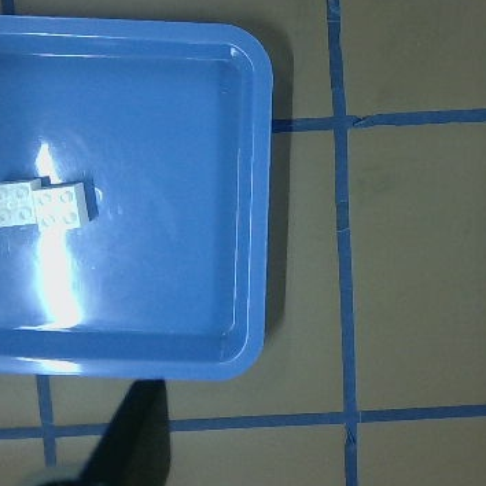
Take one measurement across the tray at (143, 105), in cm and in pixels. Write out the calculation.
Actual size ≈ 26.5 cm
Edges: (60, 374), (72, 18)
Size in pixels = √((72 − 60)² + (374 − 18)²) = 356 px
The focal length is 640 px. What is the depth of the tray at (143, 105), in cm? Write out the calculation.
Distance = focal length × actual size ÷ size in pixels = 640 × 26.5 ÷ 356 = 47.6 cm
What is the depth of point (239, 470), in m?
0.525
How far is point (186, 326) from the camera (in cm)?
50.9
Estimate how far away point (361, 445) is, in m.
0.523
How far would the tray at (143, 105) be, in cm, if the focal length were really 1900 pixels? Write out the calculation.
Distance = focal length × actual size ÷ size in pixels = 1900 × 26.5 ÷ 356 = 141.4 cm
